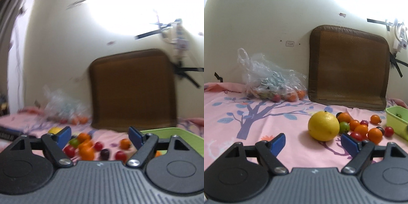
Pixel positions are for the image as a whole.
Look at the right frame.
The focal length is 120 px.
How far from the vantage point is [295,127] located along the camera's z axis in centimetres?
25.9

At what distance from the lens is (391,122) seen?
0.270 meters

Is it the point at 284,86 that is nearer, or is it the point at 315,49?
the point at 284,86

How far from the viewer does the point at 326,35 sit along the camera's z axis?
0.397m

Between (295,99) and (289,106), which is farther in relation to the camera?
(295,99)

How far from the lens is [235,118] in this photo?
0.254m

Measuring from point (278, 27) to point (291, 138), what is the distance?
41.8 cm

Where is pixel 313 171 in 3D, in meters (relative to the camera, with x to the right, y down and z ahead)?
(0.004, 0.041, 0.062)

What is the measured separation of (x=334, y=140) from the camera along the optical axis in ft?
0.748

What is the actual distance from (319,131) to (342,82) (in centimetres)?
31.6

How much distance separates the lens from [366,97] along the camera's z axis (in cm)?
47.9

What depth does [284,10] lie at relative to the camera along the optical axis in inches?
14.40

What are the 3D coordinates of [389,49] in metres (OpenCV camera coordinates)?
(0.396, -0.262, 0.417)

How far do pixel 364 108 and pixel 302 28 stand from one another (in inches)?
16.10

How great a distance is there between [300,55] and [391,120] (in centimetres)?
39.4

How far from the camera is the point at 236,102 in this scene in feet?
1.116

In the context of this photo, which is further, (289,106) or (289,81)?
(289,81)
